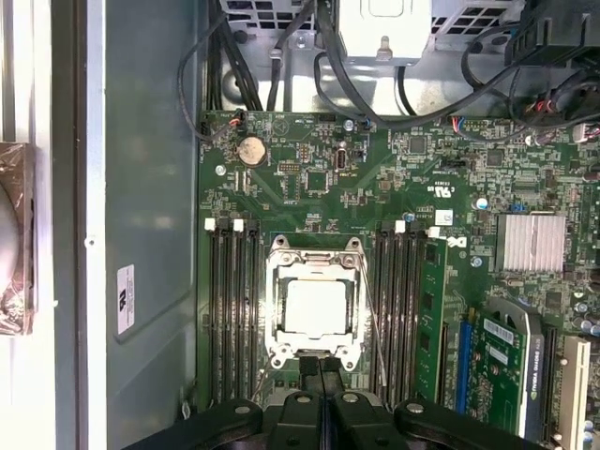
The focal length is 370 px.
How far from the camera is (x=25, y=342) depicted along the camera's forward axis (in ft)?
1.031

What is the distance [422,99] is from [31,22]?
1.047 feet

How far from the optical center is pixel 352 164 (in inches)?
10.92

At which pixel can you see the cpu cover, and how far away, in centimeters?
[274, 300], 28.2 centimeters

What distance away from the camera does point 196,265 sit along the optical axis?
28.4cm

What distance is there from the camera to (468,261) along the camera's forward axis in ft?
0.922

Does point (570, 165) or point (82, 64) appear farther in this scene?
point (570, 165)

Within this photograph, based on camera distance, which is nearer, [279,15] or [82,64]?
[82,64]

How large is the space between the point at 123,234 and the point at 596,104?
12.70 inches

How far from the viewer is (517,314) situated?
224 mm

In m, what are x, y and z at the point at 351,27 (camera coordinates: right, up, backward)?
(0.028, 0.105, -0.192)

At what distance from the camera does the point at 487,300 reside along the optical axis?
0.852 feet

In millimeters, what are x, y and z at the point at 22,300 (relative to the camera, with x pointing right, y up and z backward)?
(-227, -59, -303)

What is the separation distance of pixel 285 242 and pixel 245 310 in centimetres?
6.1

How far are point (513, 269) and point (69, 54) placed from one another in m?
0.290

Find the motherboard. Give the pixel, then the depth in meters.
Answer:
(309, 179), 0.279 meters

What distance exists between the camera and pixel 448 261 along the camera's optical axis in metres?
0.282

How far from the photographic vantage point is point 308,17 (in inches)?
10.22

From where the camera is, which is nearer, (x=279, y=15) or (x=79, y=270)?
(x=79, y=270)
